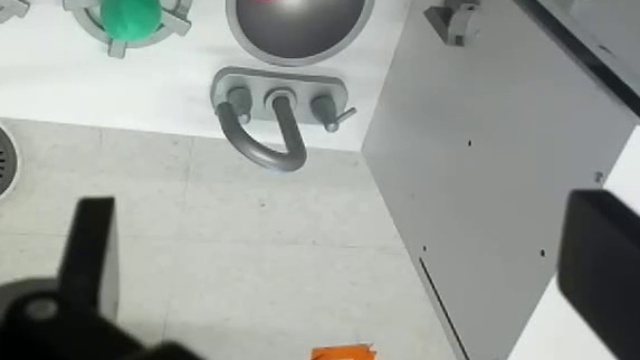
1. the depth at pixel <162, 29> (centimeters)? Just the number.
87.4
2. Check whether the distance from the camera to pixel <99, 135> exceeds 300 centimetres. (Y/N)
N
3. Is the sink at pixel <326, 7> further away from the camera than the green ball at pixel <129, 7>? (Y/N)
Y
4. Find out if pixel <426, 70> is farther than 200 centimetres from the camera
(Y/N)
N
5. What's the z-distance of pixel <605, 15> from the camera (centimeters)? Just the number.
69.5
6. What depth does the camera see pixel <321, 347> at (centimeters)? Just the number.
180.0
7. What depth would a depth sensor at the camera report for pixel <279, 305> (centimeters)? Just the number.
169.8
